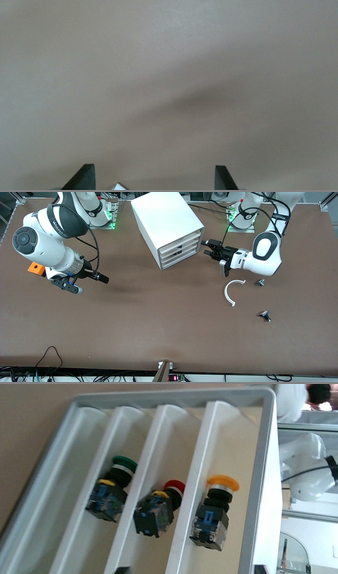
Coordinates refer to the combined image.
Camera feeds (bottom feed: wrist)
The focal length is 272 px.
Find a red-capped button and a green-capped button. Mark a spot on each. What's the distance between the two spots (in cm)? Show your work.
Red-capped button: at (158, 506), depth ≈ 29.3 cm
Green-capped button: at (114, 488), depth ≈ 31.9 cm
Difference in the image plane ≈ 6.0 cm
Depth difference = 31.9 − 29.3 = 2.6 cm
Total distance = √(difference in the image plane² + depth difference²) = √(6.0² + 2.6²) = 6.5 cm
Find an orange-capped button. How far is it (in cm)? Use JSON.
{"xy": [211, 509], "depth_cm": 28.9}
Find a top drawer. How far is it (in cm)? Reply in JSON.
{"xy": [225, 443], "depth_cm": 35.0}
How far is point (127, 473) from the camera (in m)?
0.336
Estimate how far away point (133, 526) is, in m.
0.291
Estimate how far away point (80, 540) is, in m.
0.306
